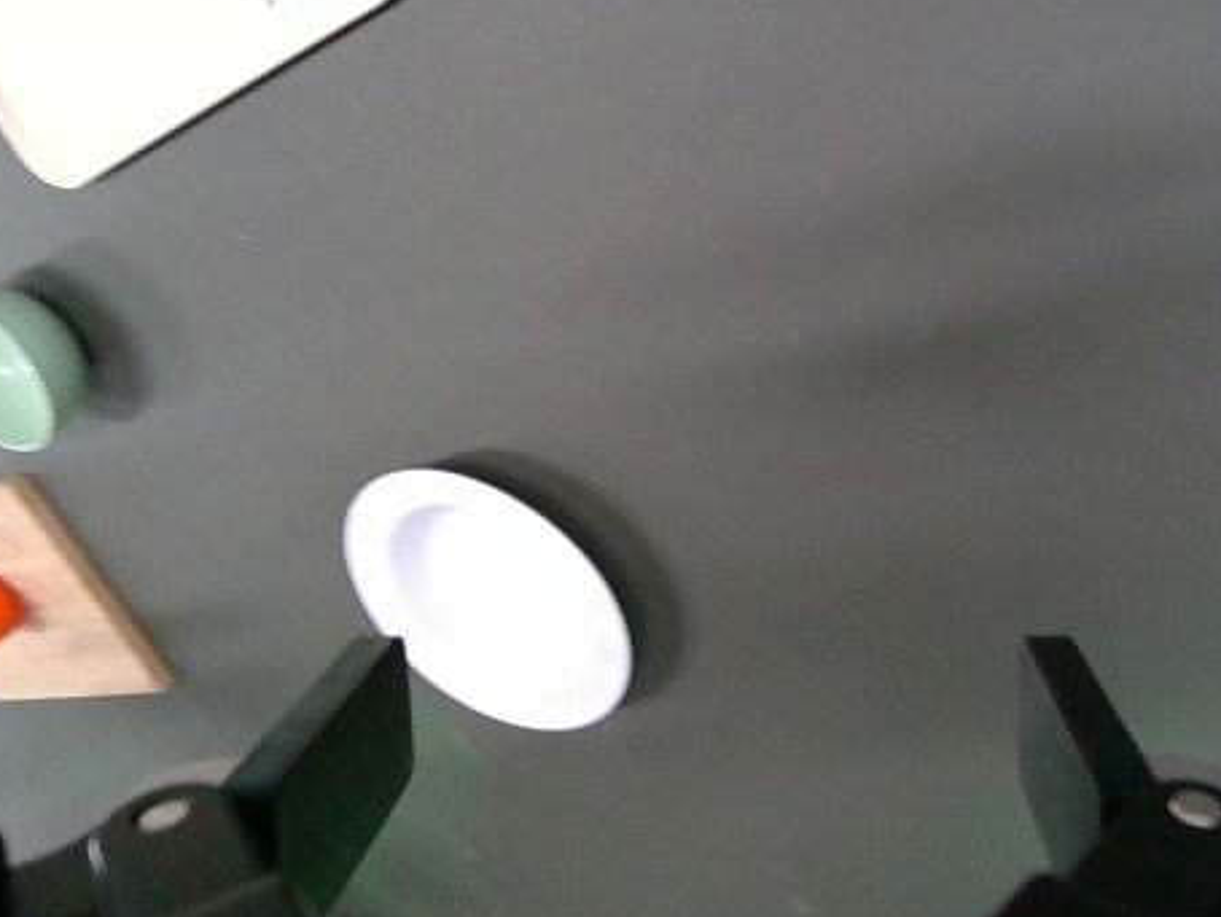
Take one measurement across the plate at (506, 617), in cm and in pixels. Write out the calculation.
Actual size ~ 21.9 cm
Edges: (372, 483), (604, 715)
Size in the image = sqrt((604 - 372)**2 + (715 - 483)**2) = 328 px
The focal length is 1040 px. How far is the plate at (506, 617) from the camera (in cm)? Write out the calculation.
Distance from the camera = focal length * actual size / size in the image = 1040 * 21.9 / 328 = 69.4 cm
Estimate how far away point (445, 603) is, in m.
0.747
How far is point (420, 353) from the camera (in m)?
0.660
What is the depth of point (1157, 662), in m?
0.555
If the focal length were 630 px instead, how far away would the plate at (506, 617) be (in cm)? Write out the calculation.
Distance from the camera = focal length * actual size / size in the image = 630 * 21.9 / 328 = 42.1 cm
